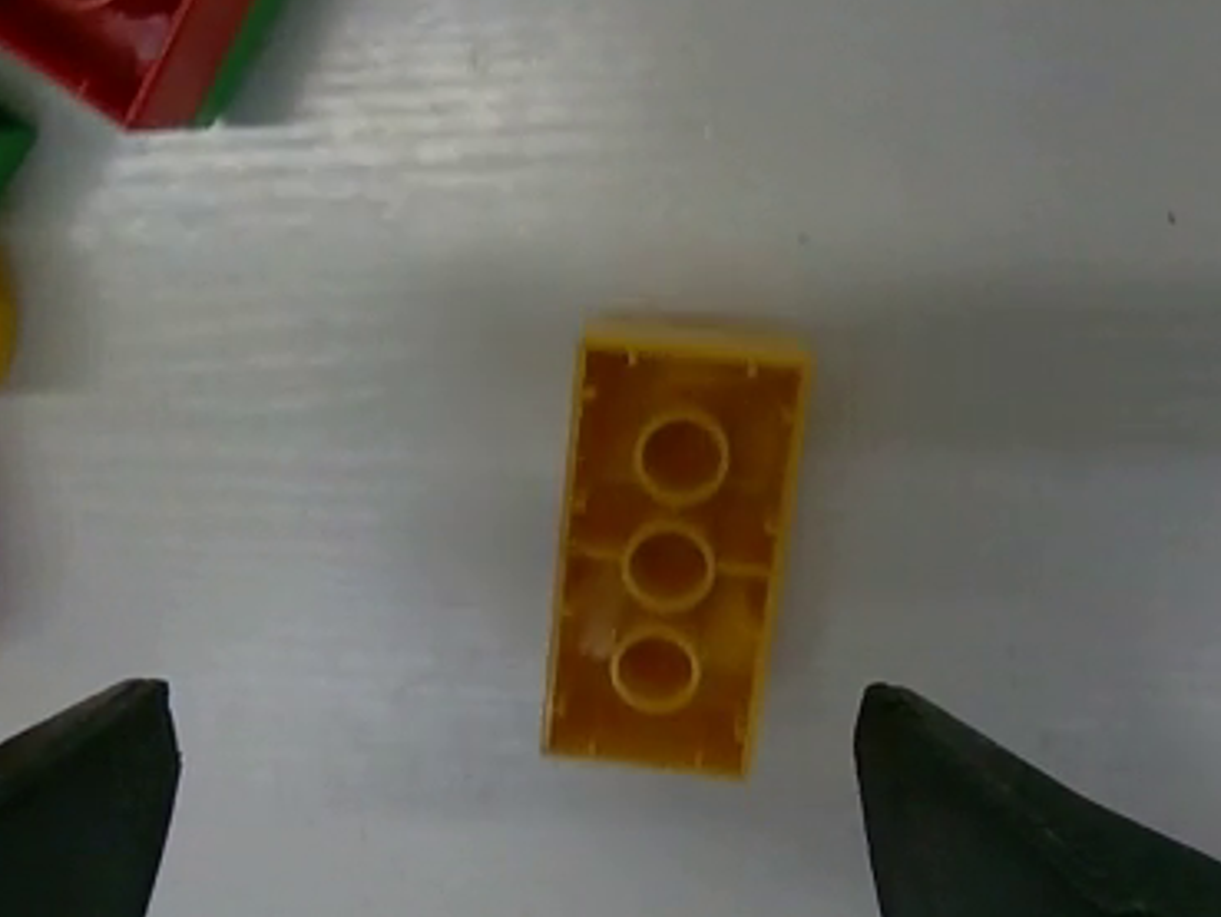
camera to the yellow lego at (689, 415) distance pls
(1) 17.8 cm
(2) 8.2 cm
1
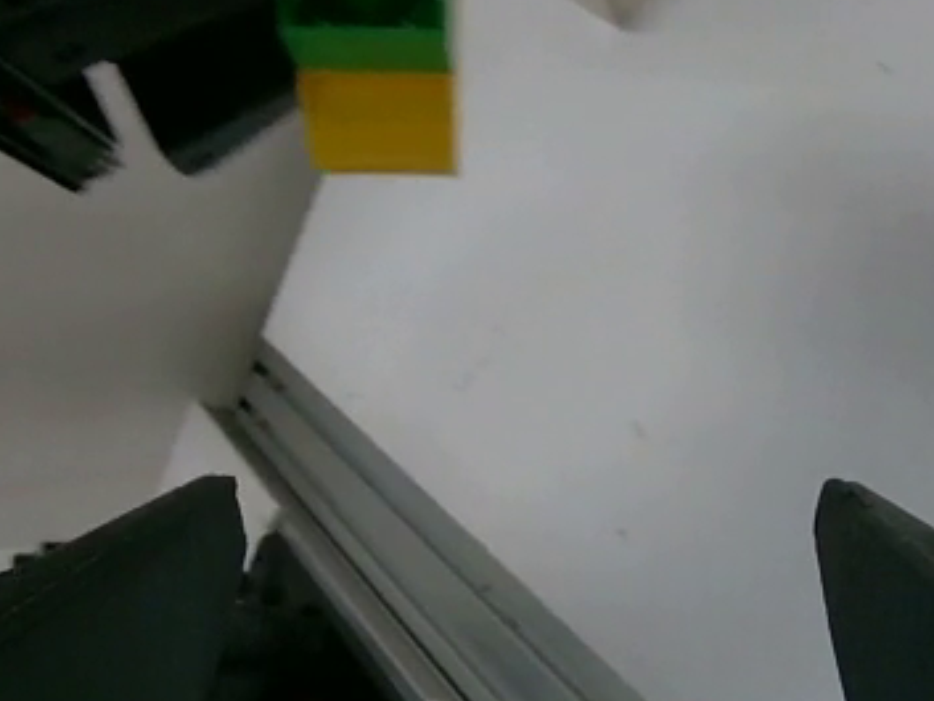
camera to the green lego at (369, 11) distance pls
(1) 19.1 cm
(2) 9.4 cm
1
